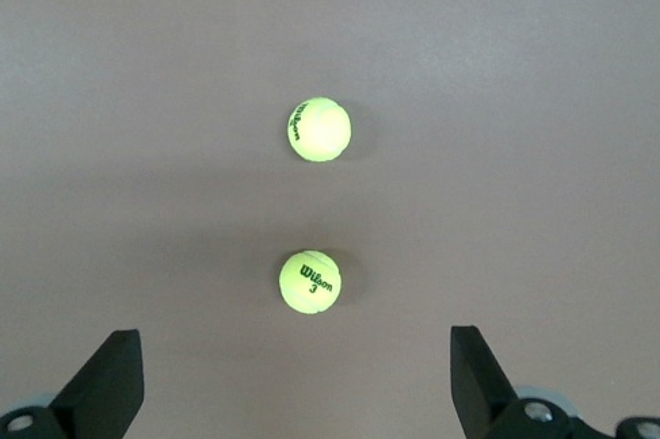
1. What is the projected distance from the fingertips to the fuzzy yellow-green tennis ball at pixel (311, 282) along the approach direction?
0.387 m
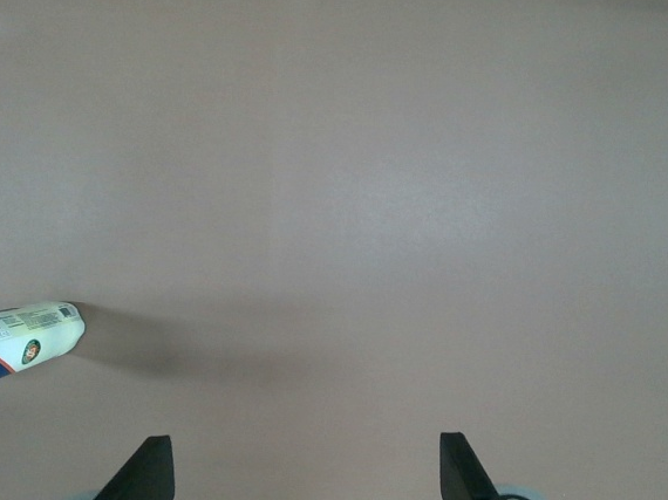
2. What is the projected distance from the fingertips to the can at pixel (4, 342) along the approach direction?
0.292 m
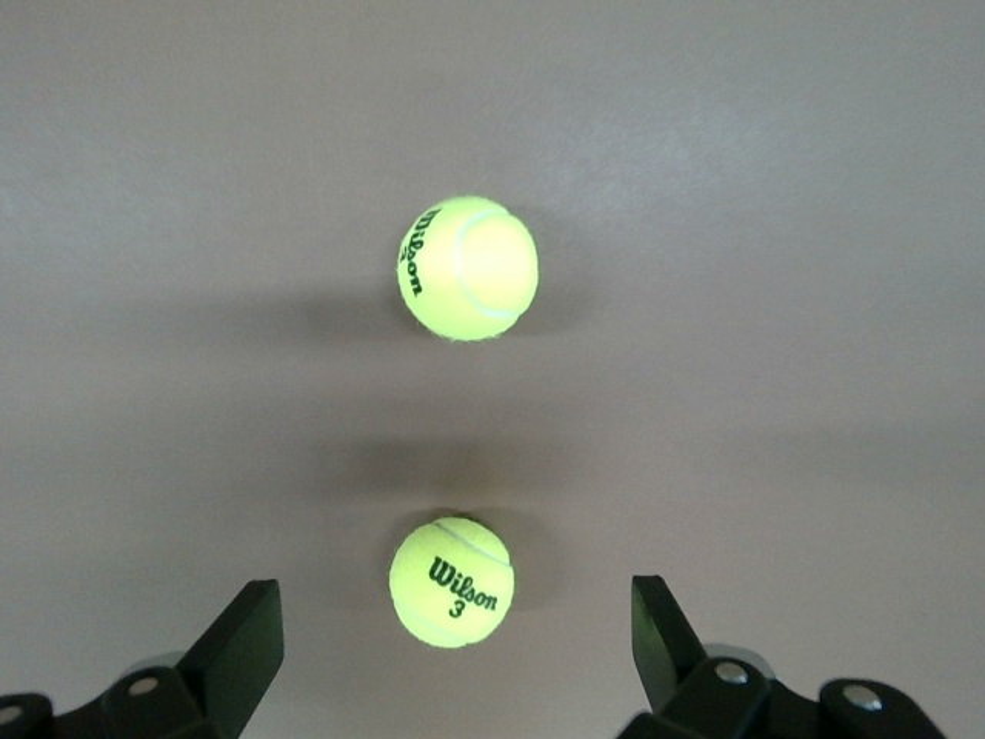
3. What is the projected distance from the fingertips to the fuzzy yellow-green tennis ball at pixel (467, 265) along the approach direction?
0.115 m
